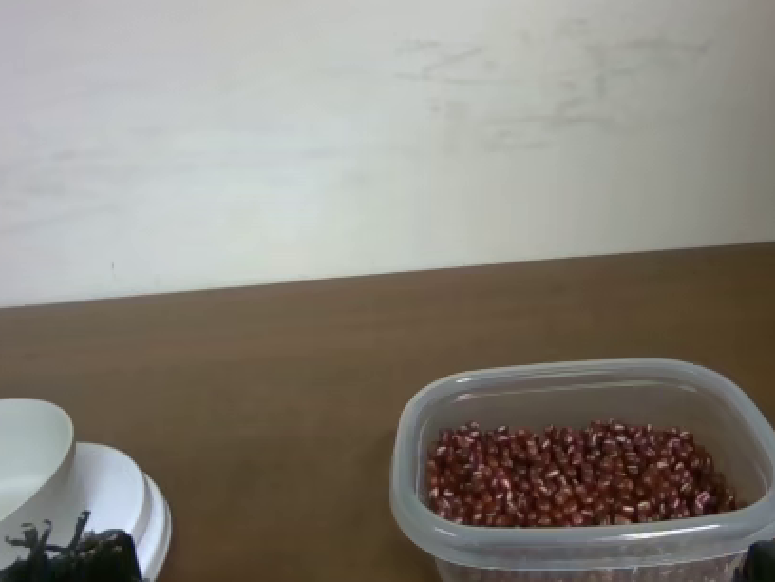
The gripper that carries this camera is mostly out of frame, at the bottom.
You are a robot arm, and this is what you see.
Tell me how to nudge the arm so it's aiming right at the bowl at <608, 573>. Measure in mm. Count right and up as positive. -> 62, -108
How far forward is the bowl at <608, 573>, measured from the fingertips along where the gripper points? Measure in mm. -> 107
